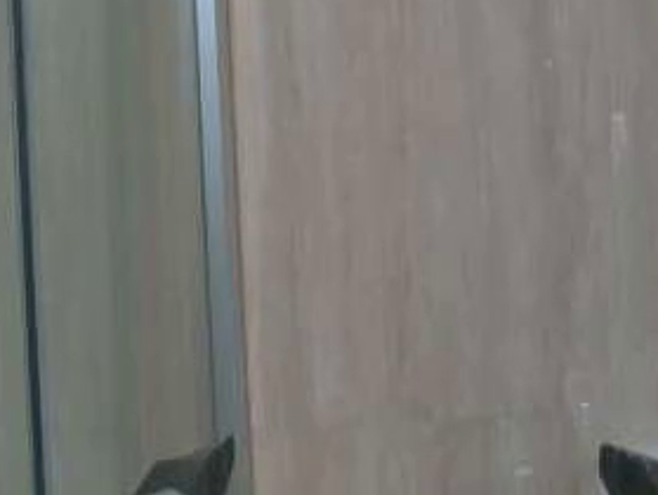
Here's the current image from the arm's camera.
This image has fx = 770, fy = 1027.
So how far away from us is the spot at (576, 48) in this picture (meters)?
0.811 m.
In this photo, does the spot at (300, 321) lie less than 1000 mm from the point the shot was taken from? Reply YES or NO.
YES
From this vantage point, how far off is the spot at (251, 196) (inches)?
It's 33.7 in away.
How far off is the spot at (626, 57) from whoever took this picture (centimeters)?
I'd say 80.3 cm.
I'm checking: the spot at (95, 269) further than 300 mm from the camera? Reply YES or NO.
YES
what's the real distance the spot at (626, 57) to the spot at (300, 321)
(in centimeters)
Roughly 41.3 cm.
